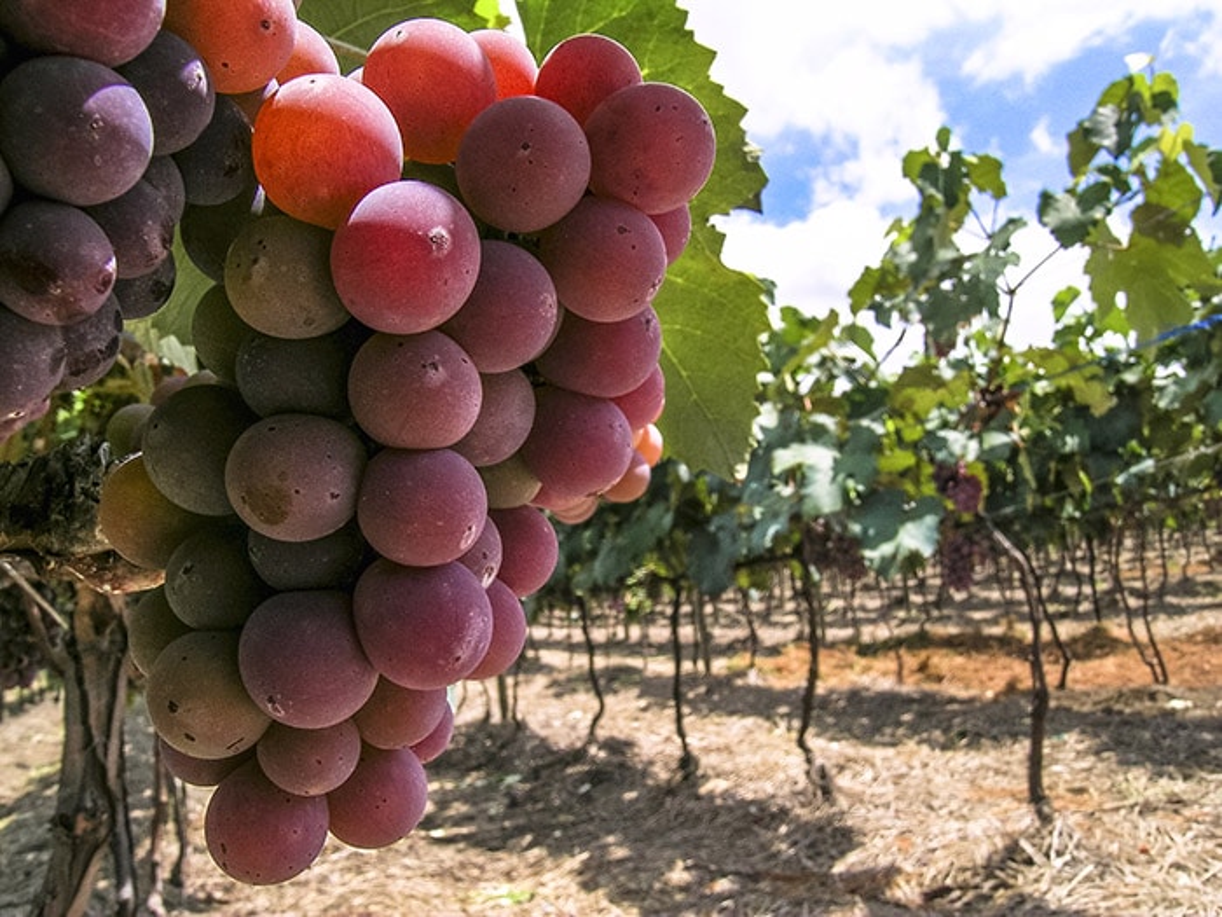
**Give your best guess for how wide the single grape located at (x=325, y=147) is.
A) 45 mm
B) 22 mm
C) 10 mm
D) 5 mm**
B

**How far is the pink grape located at (x=405, y=257) away from the single grape located at (x=325, y=147)?
A) 10 mm
B) 4 mm
C) 2 mm
D) 21 mm**
D

**Is the breadth of the pink grape located at (x=405, y=257) smaller than 9 mm?
A) No
B) Yes**
A

**What's the depth of the pink grape located at (x=405, y=257) in this frame?
A) 200 mm
B) 119 mm**
A

